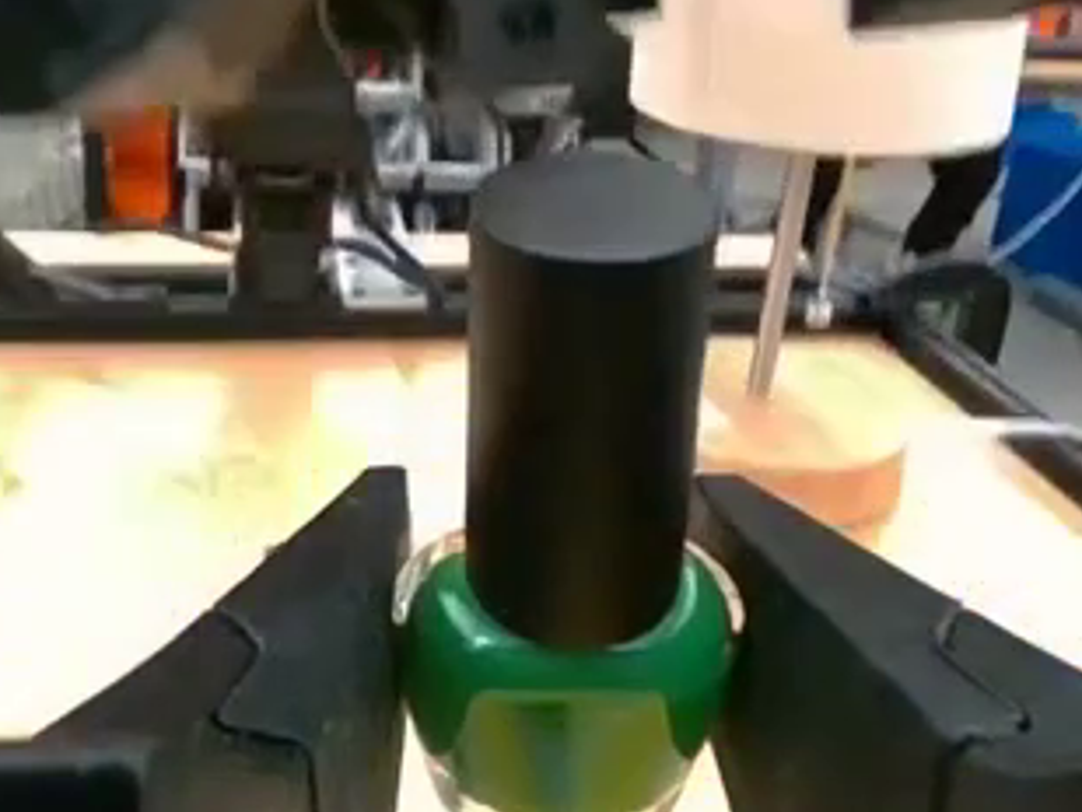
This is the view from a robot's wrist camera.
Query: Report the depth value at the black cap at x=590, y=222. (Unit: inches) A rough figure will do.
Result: 3 in
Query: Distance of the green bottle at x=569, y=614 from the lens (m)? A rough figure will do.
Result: 0.08 m
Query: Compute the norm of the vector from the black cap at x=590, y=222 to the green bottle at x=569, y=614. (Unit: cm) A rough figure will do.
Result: 3 cm
